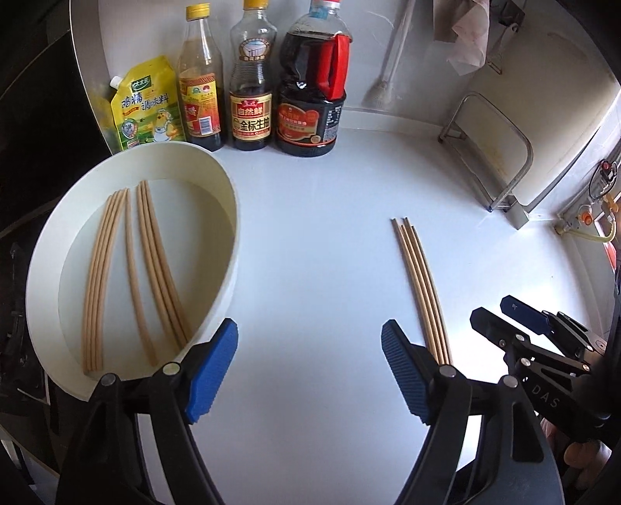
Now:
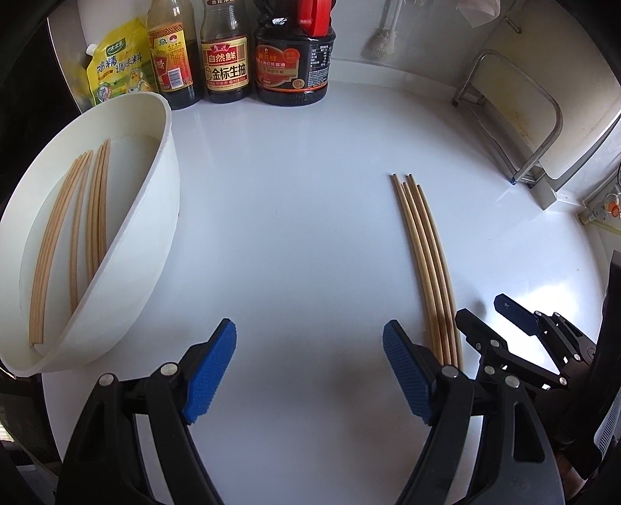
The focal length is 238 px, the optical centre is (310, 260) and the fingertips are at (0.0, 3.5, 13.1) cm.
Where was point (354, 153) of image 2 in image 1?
[362, 201]
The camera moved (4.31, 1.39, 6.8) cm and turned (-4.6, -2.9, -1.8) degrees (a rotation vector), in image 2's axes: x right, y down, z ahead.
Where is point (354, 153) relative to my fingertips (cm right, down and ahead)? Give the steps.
In image 1: (362, 201)
Lens distortion: too large to triangulate
Depth ≈ 23.7 cm
Right of the camera ≈ 4.8 cm
Down from the camera ≈ -11.6 cm
Offset = (right, down, depth) − fingertips = (4.8, -11.6, 23.7) − (0.0, 3.5, 13.1) = (4.8, -15.1, 10.6) cm
Is that point where the fingertips would close? no
